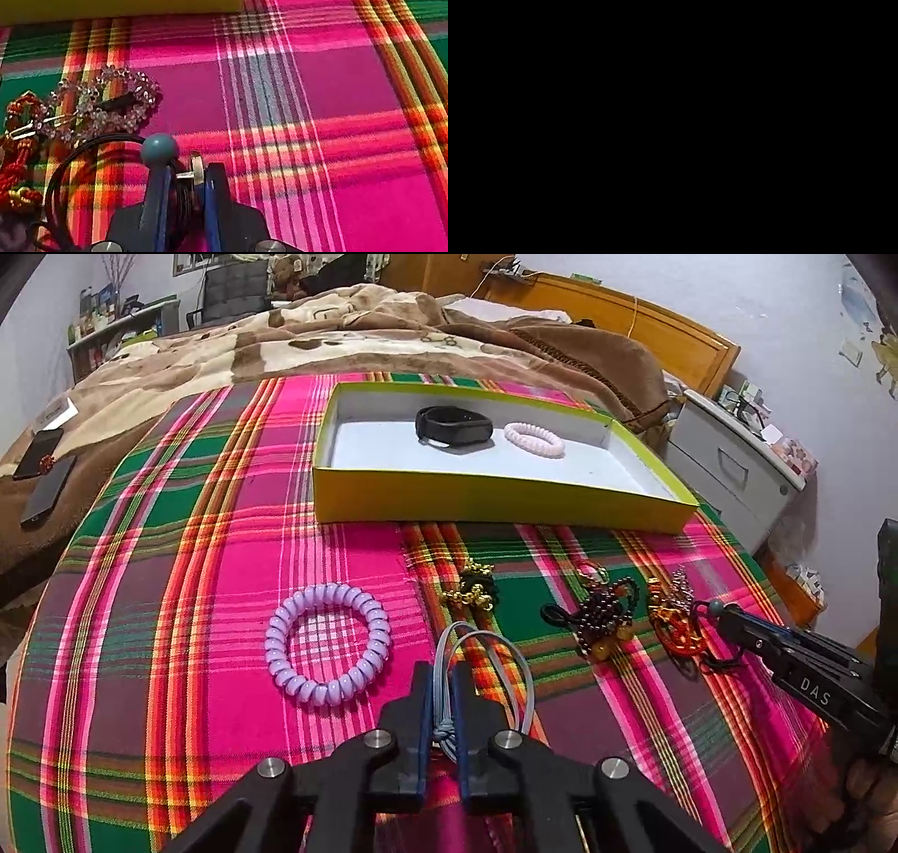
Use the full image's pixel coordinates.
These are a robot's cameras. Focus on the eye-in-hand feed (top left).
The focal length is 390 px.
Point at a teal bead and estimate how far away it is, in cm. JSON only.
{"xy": [158, 148], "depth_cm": 11.8}
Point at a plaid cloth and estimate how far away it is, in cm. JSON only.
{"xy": [345, 65], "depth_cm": 15.7}
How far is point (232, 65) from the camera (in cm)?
16.4
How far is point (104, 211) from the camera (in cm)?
12.7
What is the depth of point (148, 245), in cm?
7.5
